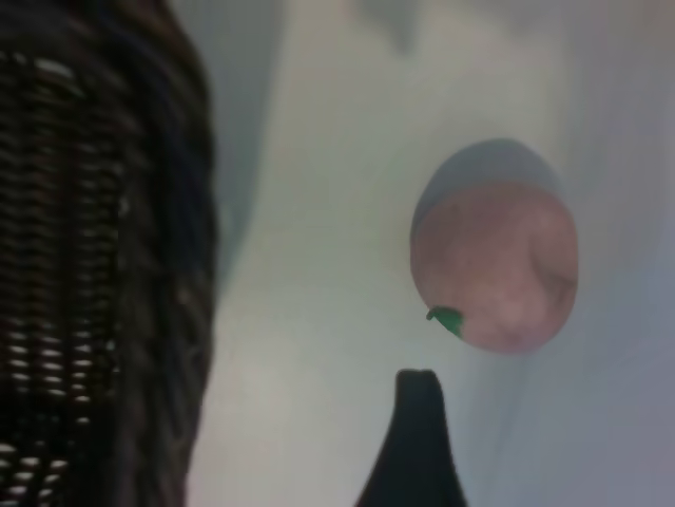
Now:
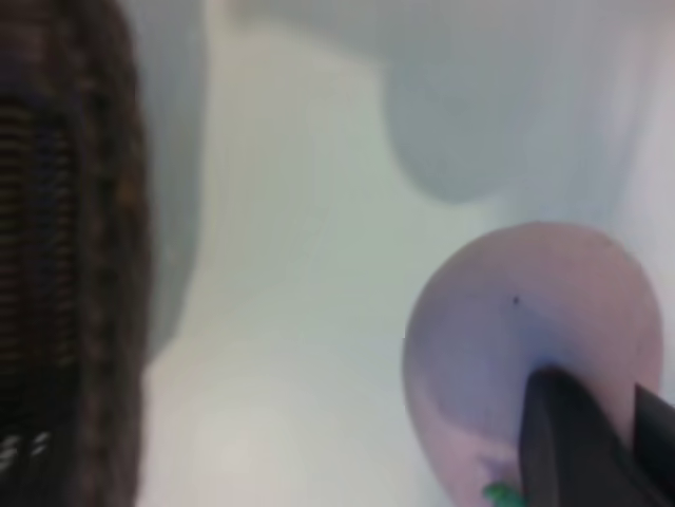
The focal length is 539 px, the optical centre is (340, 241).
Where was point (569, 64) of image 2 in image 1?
out of view
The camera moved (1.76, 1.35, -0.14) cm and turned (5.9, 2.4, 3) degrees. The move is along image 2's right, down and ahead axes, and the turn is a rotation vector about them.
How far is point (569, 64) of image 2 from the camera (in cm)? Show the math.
Same point in image 1: out of view, so can't triangulate
Estimated depth ≈ 29.4 cm
